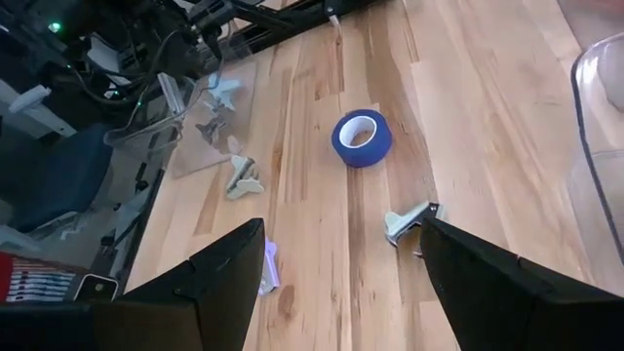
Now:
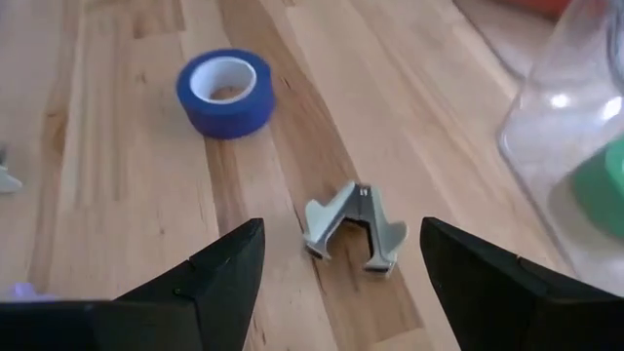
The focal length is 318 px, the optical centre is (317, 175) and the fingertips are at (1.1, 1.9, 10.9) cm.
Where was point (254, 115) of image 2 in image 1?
[375, 153]
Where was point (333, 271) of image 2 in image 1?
[408, 254]
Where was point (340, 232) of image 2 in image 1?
[414, 232]
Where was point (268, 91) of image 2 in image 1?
[386, 136]
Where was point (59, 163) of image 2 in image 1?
[278, 178]
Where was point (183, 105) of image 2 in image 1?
[335, 149]
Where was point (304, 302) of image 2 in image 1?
[387, 270]
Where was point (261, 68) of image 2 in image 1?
[380, 122]
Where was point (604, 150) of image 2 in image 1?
out of view
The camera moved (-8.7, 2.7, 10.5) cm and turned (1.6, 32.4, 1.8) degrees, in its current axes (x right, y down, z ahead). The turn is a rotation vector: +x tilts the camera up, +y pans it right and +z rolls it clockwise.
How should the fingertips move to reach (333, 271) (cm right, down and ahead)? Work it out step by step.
In image 1: (408, 254)
Lens distortion: small
Corrected for the turn = (408, 254) rotated by (-1.6, -32.4, -1.8) degrees = (226, 264)
Shift in x = 226 - 333 = -107 px
Pixels from centre = 226 - 317 = -91 px
Depth = (focal length * move right - pixels from centre * move ahead) / shift = (318 * (-8.7) - (-91) * 10.5) / (-107) = (-2766.6 - (-955.5)) / (-107) = -1811.1 / (-107) = 16.9 cm
Right of the camera = (x - centre x) * depth / focal length = (333 - 317) * 16.9 / 318 = 0.9 cm
Down from the camera = (y - centre y) * depth / focal length = (271 - 175) * 16.9 / 318 = 5.1 cm
Offset = (right, down, depth) - fingertips = (0.9, 5.1, 16.9) - (1.1, 1.9, 10.9) = (-0.2, 3.2, 6.0) cm
Would closing now pinch that exact spot? no
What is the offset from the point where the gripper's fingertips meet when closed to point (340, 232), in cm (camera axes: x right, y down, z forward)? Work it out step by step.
In image 1: (414, 232)
Lens distortion: small
Corrected for the turn = (414, 232) rotated by (-1.6, -32.4, -1.8) degrees = (231, 241)
Shift in x = 231 - 340 = -109 px
Pixels from centre = 231 - 317 = -86 px
Depth = (focal length * move right - pixels from centre * move ahead) / shift = (318 * (-8.7) - (-86) * 10.5) / (-109) = (-2766.6 - (-903)) / (-109) = -1863.6 / (-109) = 17.1 cm
Right of the camera = (x - centre x) * depth / focal length = (340 - 317) * 17.1 / 318 = 1.2 cm
Down from the camera = (y - centre y) * depth / focal length = (232 - 175) * 17.1 / 318 = 3.1 cm
Offset = (right, down, depth) - fingertips = (1.2, 3.1, 17.1) - (1.1, 1.9, 10.9) = (0.1, 1.2, 6.2) cm
Would closing now pinch that exact spot? no
